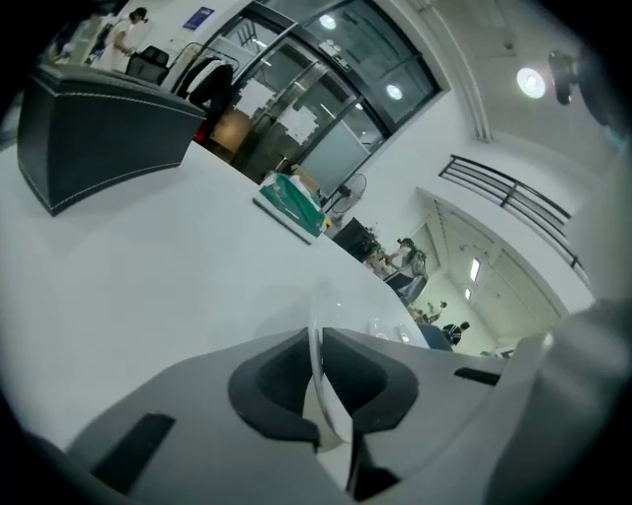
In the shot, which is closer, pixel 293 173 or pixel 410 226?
pixel 293 173

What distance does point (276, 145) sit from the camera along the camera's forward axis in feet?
6.985

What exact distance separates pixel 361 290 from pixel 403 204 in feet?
11.334

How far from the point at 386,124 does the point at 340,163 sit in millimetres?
1209

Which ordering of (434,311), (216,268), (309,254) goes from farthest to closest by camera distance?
(434,311) → (309,254) → (216,268)

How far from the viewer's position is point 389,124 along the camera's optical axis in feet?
6.925

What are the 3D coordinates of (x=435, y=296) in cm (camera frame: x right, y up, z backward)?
(472.2, -159.0, -479.9)

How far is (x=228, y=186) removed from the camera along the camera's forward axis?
0.832 feet

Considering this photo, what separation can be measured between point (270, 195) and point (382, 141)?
3.305m

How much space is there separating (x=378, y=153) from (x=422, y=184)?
1312 millimetres

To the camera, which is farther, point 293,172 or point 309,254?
point 293,172

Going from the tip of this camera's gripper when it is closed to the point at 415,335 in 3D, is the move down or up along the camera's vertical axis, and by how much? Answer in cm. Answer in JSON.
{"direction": "down", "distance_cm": 27.4}

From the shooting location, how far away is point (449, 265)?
4957mm

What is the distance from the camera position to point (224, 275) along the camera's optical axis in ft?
0.424

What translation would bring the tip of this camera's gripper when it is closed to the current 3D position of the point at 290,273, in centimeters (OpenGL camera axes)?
(-4.4, 2.8, -10.3)

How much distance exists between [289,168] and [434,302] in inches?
255.99

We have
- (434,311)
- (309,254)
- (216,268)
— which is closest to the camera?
(216,268)

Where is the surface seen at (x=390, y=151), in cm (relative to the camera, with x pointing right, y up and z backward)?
(139.0, 194.1, -225.1)

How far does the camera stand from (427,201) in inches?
120.82

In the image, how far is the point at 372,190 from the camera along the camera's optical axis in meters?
2.672

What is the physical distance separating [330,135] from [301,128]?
1.697 ft

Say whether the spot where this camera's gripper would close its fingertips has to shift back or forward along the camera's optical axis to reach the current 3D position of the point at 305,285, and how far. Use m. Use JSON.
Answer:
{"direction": "forward", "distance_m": 0.110}

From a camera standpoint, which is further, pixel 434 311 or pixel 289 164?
pixel 434 311

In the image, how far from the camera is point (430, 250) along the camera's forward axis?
14.398 feet

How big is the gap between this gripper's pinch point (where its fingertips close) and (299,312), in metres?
0.070

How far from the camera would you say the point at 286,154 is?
2.261 m

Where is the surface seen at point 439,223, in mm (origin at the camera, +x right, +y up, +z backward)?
(3664, 962, -3587)
